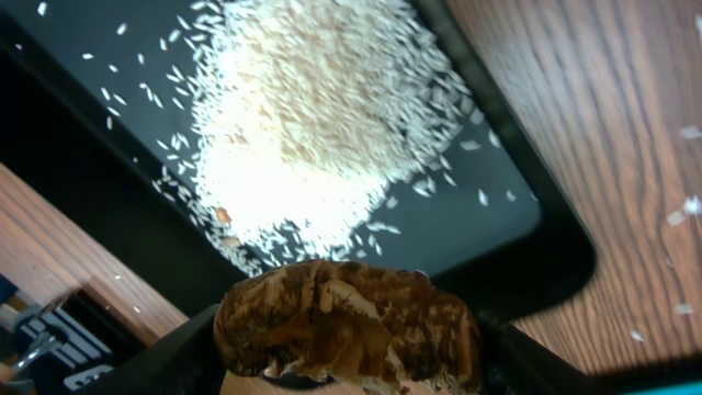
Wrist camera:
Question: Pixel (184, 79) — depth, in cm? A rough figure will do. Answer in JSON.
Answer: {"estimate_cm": 17}

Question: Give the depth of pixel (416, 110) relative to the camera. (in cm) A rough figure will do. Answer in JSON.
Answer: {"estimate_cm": 15}

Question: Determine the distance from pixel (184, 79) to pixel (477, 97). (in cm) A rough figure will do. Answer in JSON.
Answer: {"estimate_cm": 13}

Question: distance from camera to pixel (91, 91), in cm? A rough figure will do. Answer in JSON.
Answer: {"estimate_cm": 18}

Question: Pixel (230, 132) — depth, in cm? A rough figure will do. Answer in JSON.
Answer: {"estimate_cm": 17}

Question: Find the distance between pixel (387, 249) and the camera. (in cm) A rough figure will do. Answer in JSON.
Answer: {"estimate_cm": 19}

